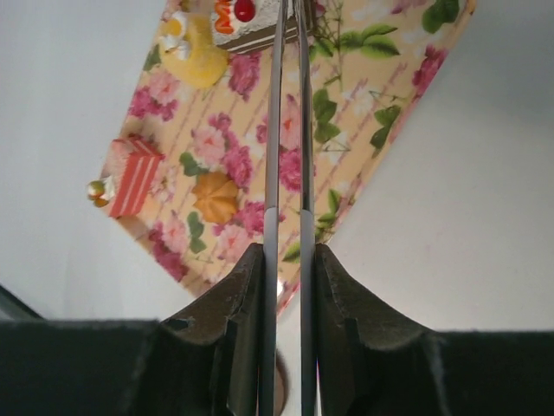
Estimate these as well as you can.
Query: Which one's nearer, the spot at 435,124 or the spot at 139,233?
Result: spot at 435,124
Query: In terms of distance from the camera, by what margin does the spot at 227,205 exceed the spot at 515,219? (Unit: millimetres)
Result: 86
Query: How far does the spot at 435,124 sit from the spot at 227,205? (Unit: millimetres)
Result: 162
